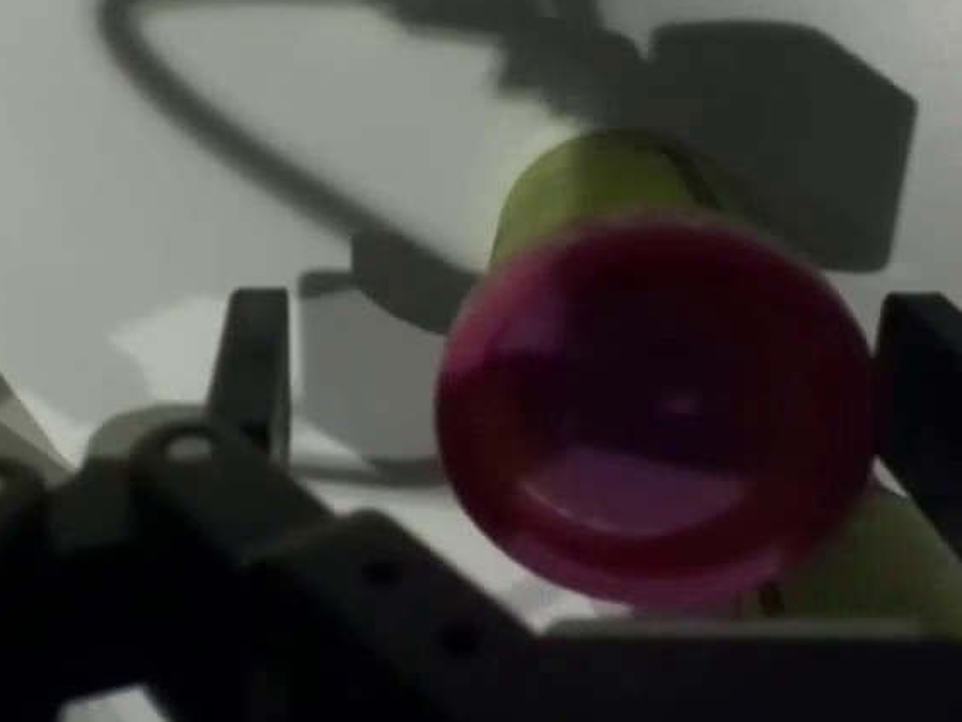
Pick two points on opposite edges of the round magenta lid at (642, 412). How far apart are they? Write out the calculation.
True size ≈ 5.1 cm
Edge pixels: (437, 412), (870, 412)
Apparent size = 870 − 437 = 433 px
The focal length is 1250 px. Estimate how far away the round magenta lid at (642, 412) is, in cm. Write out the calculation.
Depth = focal length × true size / apparent size = 1250 × 5.1 / 433 = 14.7 cm
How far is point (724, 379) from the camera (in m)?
0.150
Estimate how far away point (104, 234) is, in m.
0.211
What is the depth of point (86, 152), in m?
0.206
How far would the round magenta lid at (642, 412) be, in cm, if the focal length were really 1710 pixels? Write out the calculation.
Depth = focal length × true size / apparent size = 1710 × 5.1 / 433 = 20.1 cm
